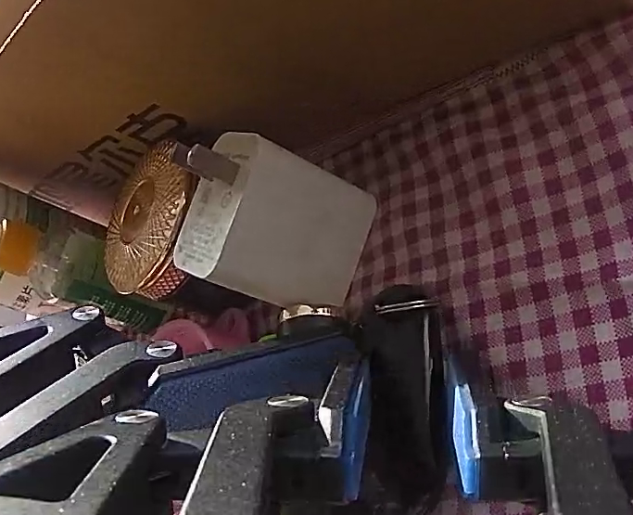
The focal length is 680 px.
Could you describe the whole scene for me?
Black gripper fingers with blue pads reach in from the bottom of the view, with a glossy black object between them. Behind them are a white plug adapter, a round gold patterned object and a bottle with an orange cap, crowded together beside a brown cardboard surface with dark printed characters. A pink-and-white checked cloth fills the right side.

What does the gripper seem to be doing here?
Grasping a dark object

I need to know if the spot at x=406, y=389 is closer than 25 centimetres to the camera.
yes

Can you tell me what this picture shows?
A gripper with blue-padded fingers closes around a shiny black object near a white power adapter, a round gold item and a pink-and-white checked cloth.

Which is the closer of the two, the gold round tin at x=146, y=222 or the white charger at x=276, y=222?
the white charger

